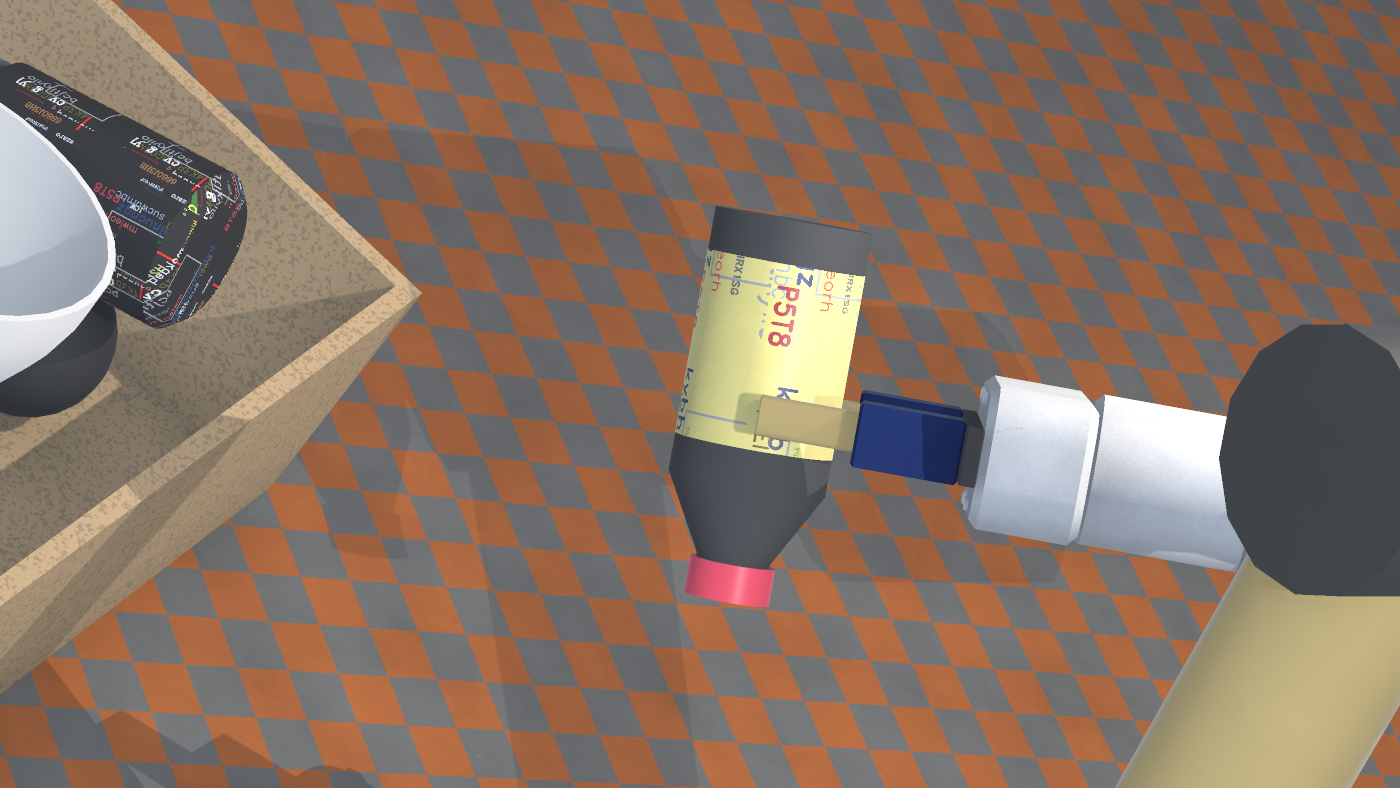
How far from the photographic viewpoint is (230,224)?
198.0 centimetres

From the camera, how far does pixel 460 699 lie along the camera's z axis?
6.817ft

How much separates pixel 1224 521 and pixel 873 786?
16.25 inches

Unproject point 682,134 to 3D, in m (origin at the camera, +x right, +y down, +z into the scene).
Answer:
(-0.008, -0.119, 2.420)

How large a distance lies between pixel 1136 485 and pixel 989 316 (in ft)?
2.169

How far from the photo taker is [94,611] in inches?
77.62

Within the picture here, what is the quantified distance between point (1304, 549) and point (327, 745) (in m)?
0.549

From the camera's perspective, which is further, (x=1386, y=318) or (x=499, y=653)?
(x=1386, y=318)

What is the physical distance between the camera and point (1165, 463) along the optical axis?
5.920 feet

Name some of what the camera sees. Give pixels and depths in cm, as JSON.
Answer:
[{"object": "bottle", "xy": [745, 354], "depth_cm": 180.6}]

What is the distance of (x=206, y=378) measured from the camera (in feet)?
6.832

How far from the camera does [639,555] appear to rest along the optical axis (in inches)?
86.61

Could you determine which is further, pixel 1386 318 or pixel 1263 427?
pixel 1386 318

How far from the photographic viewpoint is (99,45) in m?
2.044

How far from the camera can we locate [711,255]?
1821mm

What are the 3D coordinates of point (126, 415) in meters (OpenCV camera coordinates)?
(-0.225, 0.008, 2.074)

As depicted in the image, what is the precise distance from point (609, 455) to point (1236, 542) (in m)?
0.480

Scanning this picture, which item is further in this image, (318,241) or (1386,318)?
(1386,318)
